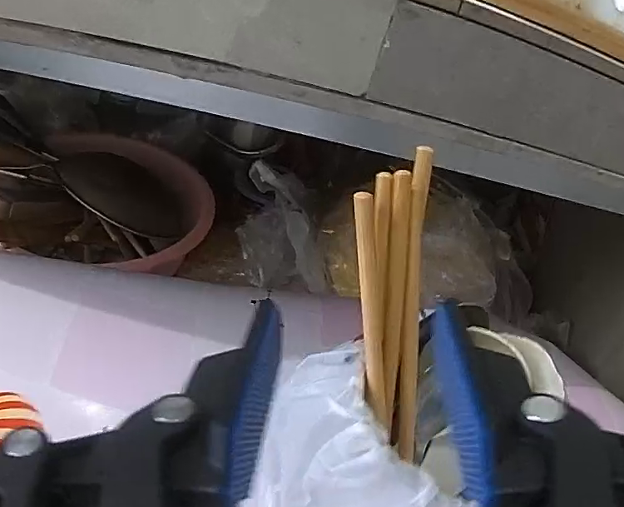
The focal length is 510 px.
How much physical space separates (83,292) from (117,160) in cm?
24.2

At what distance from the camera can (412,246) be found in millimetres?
189

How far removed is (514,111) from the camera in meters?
0.26

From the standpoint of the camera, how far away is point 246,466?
0.273 feet

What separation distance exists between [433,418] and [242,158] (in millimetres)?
564

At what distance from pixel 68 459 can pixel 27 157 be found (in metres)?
0.55

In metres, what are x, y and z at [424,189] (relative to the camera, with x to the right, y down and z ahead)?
(0.042, -0.024, 0.188)

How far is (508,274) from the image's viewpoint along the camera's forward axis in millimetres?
618

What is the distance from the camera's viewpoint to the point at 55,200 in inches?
19.36

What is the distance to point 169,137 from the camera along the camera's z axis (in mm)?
703

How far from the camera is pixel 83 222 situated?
0.48 metres

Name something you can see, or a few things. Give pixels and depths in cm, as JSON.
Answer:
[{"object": "plastic-lined holder", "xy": [356, 492], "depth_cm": 17.5}, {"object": "pink-checked table", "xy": [7, 325], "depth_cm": 33.3}]

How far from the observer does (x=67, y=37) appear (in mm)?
228

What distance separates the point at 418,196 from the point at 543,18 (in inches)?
5.72

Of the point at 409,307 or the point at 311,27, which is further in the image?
the point at 311,27

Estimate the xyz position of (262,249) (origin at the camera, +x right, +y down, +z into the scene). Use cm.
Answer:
(-5.4, -0.4, 55.3)

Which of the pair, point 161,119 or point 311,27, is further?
point 161,119
